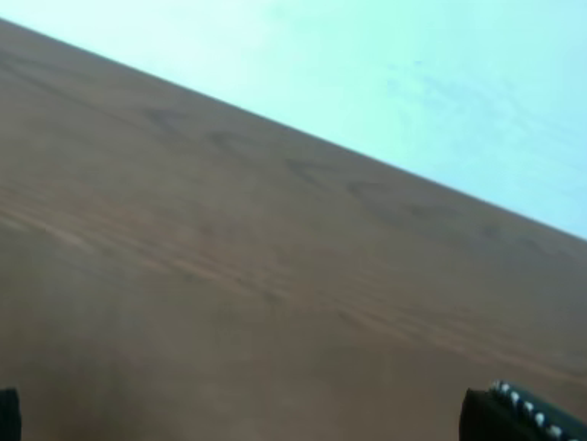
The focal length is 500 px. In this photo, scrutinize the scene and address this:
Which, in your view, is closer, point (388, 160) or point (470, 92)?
point (470, 92)

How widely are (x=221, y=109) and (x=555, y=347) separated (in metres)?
0.53

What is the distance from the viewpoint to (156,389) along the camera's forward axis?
35.9cm

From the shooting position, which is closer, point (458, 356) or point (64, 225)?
point (64, 225)

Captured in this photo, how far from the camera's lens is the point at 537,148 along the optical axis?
0.80 m

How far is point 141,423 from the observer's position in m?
0.34

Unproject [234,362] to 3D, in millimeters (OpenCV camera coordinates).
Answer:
(-50, 119, 408)

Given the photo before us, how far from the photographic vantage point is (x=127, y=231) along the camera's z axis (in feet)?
1.50

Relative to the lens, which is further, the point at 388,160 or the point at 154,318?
the point at 388,160

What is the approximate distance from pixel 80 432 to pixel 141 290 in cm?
13.2

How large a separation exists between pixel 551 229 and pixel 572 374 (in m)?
0.34

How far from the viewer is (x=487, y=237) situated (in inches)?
30.45

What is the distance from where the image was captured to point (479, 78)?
0.71 meters

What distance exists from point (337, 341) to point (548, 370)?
0.29 meters

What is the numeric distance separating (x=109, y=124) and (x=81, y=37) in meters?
0.16

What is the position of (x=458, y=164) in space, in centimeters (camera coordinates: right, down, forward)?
(25.3, -8.7, 80.2)

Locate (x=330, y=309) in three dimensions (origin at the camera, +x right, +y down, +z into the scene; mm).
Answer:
(36, 90, 509)

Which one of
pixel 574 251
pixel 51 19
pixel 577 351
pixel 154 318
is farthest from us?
pixel 574 251

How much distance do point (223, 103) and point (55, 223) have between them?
348 millimetres

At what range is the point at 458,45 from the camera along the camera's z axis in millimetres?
679

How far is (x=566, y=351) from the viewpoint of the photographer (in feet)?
2.13

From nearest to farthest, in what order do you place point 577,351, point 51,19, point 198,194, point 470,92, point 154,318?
point 154,318
point 198,194
point 51,19
point 577,351
point 470,92

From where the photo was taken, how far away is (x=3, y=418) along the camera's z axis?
8.3 cm
